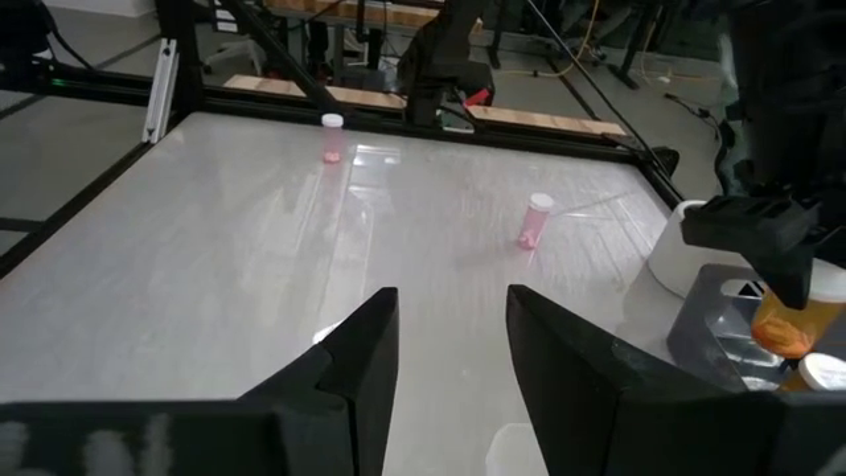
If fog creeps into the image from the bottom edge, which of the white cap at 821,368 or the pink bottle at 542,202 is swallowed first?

The white cap

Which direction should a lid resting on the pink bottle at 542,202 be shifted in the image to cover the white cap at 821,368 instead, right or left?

Right

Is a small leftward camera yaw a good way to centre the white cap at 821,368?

No

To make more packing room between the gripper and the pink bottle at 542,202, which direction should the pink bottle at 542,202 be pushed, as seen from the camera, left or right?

Right

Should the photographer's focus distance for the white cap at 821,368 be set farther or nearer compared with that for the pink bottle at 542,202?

Nearer

